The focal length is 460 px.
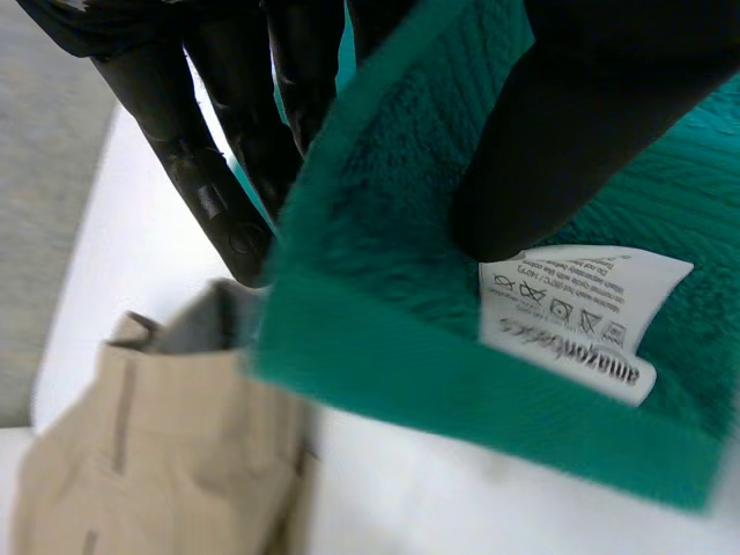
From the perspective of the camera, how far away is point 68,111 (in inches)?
20.68

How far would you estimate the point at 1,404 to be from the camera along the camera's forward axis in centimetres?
54.5

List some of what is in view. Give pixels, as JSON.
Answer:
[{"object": "white care label", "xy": [574, 318]}]

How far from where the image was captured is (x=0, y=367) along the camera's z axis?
0.536 m

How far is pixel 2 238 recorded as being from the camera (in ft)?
1.663

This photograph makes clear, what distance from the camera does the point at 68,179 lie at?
540 millimetres

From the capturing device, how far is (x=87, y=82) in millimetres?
532

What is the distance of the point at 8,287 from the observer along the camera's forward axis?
1.714 feet

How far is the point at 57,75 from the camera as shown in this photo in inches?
20.05
